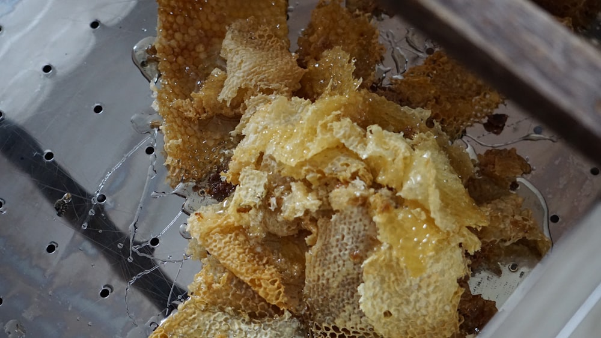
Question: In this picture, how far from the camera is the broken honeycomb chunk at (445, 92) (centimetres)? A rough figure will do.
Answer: Its depth is about 66 cm.

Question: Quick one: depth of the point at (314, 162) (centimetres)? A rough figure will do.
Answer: It's 57 cm away.

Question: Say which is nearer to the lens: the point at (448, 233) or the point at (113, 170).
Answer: That would be the point at (448, 233).

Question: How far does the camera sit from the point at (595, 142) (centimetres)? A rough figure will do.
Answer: The depth is 45 cm.

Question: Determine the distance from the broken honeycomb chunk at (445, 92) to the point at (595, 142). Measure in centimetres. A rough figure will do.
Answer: My estimate is 22 cm.

